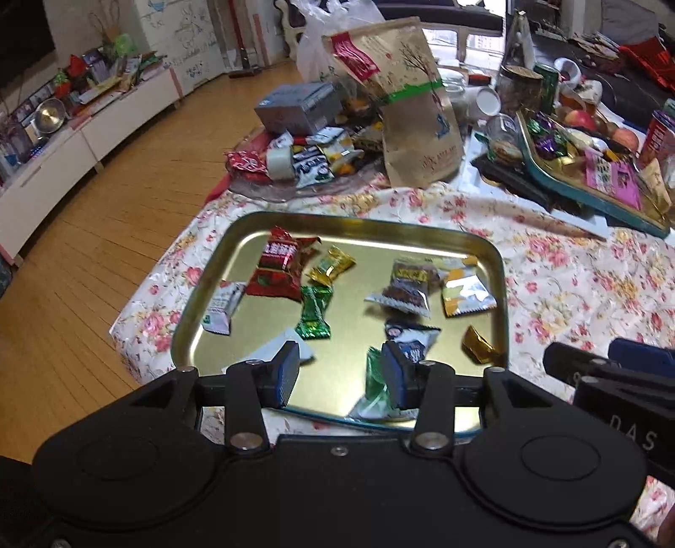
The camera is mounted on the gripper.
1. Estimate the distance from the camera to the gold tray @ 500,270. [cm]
about 28.6 centimetres
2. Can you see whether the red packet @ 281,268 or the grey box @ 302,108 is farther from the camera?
the grey box
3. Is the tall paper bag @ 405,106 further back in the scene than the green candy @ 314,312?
yes
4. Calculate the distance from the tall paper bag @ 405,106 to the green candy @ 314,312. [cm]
about 27.0 centimetres
